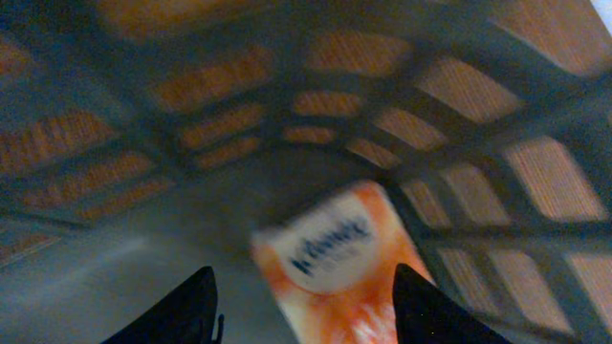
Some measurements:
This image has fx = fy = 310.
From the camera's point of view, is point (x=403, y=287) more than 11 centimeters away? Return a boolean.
false

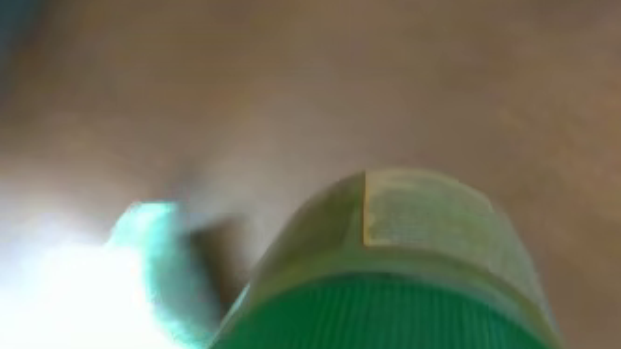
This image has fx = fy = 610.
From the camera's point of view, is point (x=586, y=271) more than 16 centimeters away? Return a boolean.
true

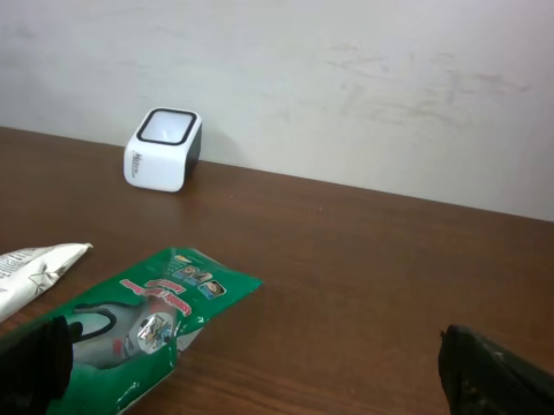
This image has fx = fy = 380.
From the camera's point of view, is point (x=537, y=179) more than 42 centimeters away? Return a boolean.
true

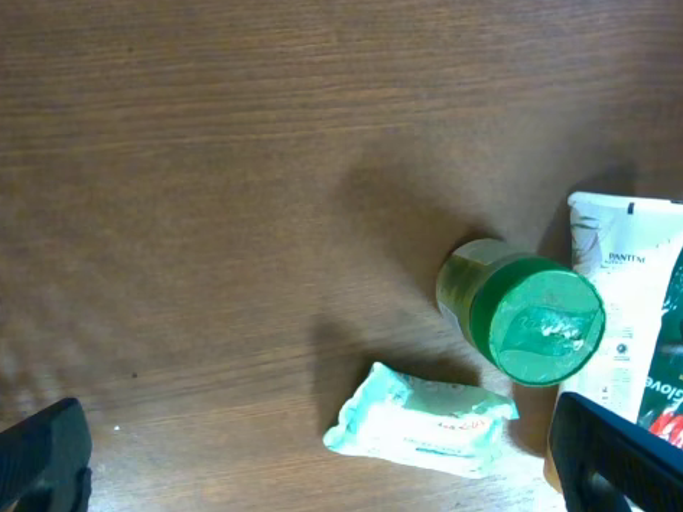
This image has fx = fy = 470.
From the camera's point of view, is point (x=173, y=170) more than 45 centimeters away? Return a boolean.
false

